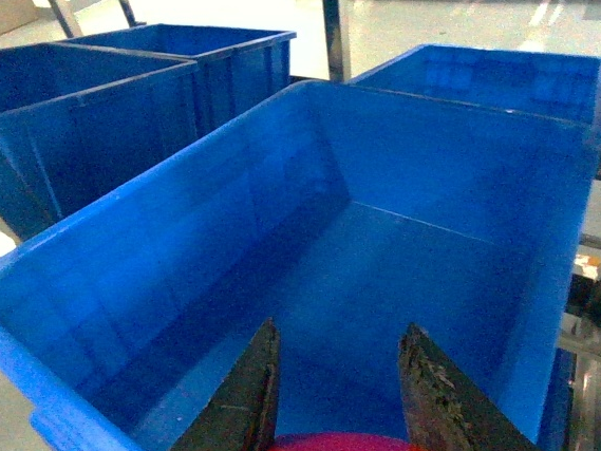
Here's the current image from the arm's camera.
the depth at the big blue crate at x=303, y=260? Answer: 19.9 in
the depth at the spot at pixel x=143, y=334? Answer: 15.9 in
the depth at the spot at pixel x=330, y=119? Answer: 21.1 in
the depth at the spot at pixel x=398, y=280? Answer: 18.6 in
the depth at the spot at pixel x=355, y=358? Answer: 15.5 in
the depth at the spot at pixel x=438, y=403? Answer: 2.9 in
